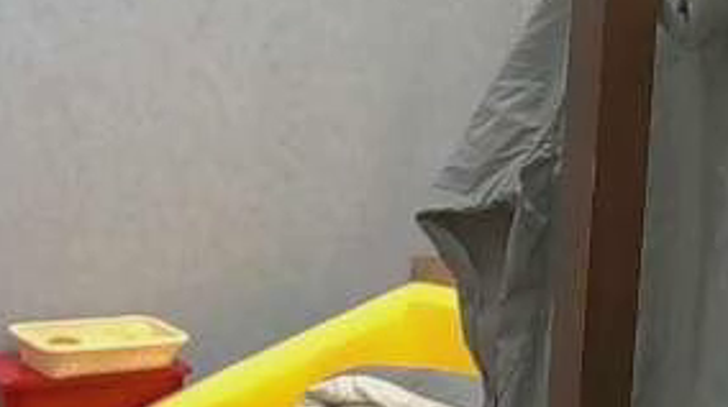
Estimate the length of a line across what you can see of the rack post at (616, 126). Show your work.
Real size ≈ 4.5 cm
Opposite edges: (564, 123), (646, 128)
Apparent size = √((646 − 564)² + (128 − 123)²) = 82 px
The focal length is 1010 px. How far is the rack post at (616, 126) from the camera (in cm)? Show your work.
Distance = focal length × real size ÷ apparent size = 1010 × 4.5 ÷ 82 = 55.4 cm
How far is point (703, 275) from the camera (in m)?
0.589
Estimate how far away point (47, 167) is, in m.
1.972
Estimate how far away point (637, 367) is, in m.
0.615
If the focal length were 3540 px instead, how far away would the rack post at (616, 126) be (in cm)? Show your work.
Distance = focal length × real size ÷ apparent size = 3540 × 4.5 ÷ 82 = 194.3 cm
